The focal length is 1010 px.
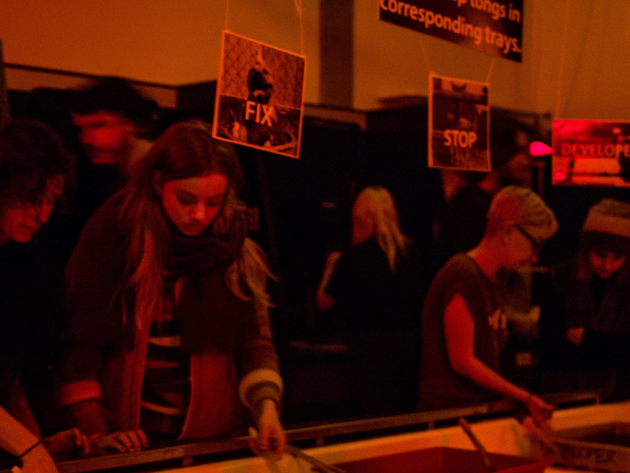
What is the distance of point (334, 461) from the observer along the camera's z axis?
232cm

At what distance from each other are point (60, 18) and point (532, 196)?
2.20 meters

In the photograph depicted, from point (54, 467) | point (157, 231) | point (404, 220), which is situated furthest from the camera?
point (404, 220)

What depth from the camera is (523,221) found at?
313 cm

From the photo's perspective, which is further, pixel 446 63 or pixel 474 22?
pixel 446 63

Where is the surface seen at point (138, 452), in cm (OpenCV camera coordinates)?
(-37, 45, 213)

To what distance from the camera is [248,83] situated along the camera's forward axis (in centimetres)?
195

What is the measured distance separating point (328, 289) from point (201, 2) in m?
1.88

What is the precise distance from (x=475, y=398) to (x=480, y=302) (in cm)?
29

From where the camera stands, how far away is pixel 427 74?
5.34 metres

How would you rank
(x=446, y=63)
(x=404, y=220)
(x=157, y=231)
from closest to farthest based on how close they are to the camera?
(x=157, y=231)
(x=404, y=220)
(x=446, y=63)

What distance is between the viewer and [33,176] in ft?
7.00

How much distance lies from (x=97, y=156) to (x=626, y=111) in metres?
3.82

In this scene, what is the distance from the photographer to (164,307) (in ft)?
7.41

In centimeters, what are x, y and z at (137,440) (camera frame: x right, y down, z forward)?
(-38, 44, 219)

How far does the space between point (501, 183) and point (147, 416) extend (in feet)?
4.98

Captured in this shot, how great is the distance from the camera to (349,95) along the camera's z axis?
16.6ft

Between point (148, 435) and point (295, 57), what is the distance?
2.86 ft

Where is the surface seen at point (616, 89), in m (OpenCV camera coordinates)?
(1.65, -0.81, 5.44)

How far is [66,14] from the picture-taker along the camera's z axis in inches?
169

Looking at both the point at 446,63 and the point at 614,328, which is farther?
the point at 446,63

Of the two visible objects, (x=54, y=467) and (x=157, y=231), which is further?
(x=157, y=231)

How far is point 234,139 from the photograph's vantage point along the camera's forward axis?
1918mm
